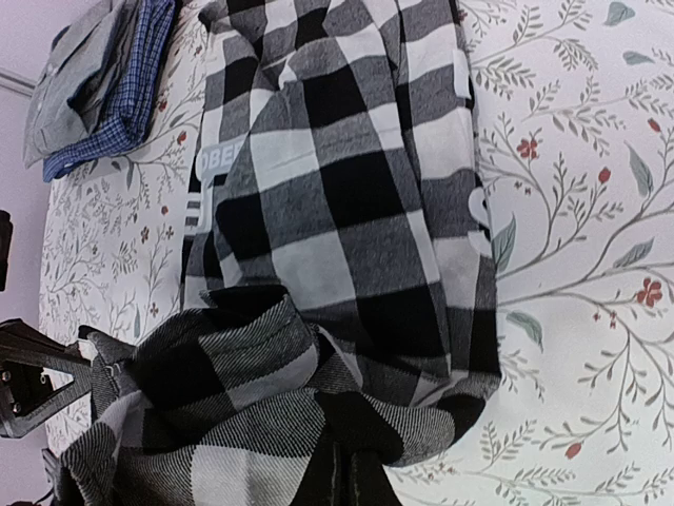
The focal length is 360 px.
What depth does the camera see the surface at [245, 492] at? Use cm. Just the number.
Answer: 10.7
Please compare the surface at [37, 305] and the surface at [572, 158] and say which is nearer to the camera.
Answer: surface at [572, 158]
Please give distance of the surface at [572, 158] from the surface at [467, 178]. Use cm. Just the number.
Answer: 6.5
Depth estimate for the surface at [293, 260], please. Use cm. Just the number.
Answer: 21.1
Where along the depth axis is the surface at [467, 178], counting from the camera? Use cm. Just the number.
Answer: 18.2
What is the true 3D distance from the surface at [37, 305] to the surface at [245, 492]? Use cm. Just the number.
Answer: 69.2
Measure how far the surface at [293, 260] and the surface at [132, 70] are from each other. Use cm. Just the number.
Answer: 30.5
What depth does the camera see the surface at [171, 136] at? Use cm. Just the number.
Answer: 33.4
